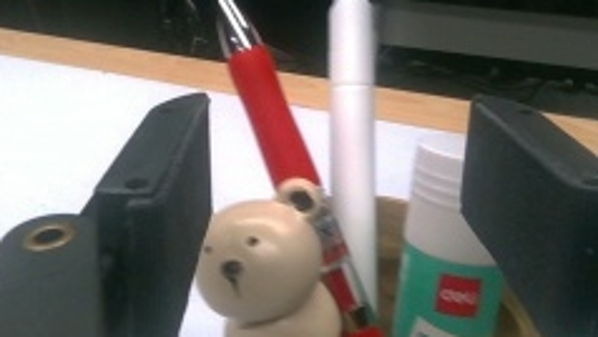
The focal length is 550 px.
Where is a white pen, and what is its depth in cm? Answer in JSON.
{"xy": [350, 28], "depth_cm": 15.6}
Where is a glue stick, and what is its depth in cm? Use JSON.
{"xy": [451, 282], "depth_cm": 13.2}
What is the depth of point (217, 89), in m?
0.455
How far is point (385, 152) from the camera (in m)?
0.334
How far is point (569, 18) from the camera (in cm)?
159.1
